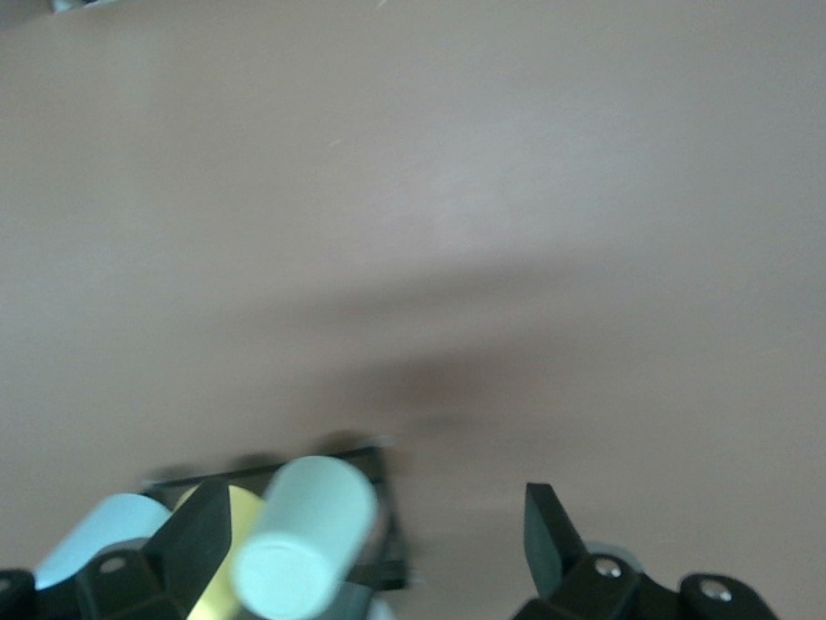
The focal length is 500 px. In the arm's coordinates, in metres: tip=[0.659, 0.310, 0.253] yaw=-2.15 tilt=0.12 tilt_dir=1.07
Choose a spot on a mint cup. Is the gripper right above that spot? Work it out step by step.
Mint cup: pixel (310, 536)
Where the gripper would land: (435, 344)
Error right in the picture ≈ -0.064 m
Error up in the picture ≈ -0.083 m
Picture right, in the arm's axes = (cos(yaw), sin(yaw)) = (cos(-2.15), sin(-2.15)) = (-0.547, -0.837)
Picture up, in the arm's axes = (-sin(yaw), cos(yaw)) = (0.837, -0.547)
Move = error right * picture right + error up * picture up = -0.064 * (-0.547, -0.837) + (-0.083) * (0.837, -0.547) = (-0.034, 0.099) m
New position = tip + move = (0.659, 0.310) + (-0.034, 0.099) = (0.625, 0.409) m
Distance to move = sqrt((-0.034)^2 + 0.099^2) = 0.105 m
Lined up (within 0.02 m)? 0.105 >= 0.02, so no
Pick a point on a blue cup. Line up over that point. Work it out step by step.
Blue cup: pixel (103, 532)
Where the gripper would land: (435, 344)
Error right in the picture ≈ -0.223 m
Error up in the picture ≈ -0.111 m
Picture right, in the arm's axes = (cos(yaw), sin(yaw)) = (cos(-2.15), sin(-2.15)) = (-0.547, -0.837)
Picture up, in the arm's axes = (-sin(yaw), cos(yaw)) = (0.837, -0.547)
Move = error right * picture right + error up * picture up = -0.223 * (-0.547, -0.837) + (-0.111) * (0.837, -0.547) = (0.029, 0.247) m
New position = tip + move = (0.659, 0.310) + (0.029, 0.247) = (0.688, 0.557) m
Distance to move = sqrt(0.029^2 + 0.247^2) = 0.249 m
Lined up already (within 0.02 m)? 0.249 >= 0.02, so no
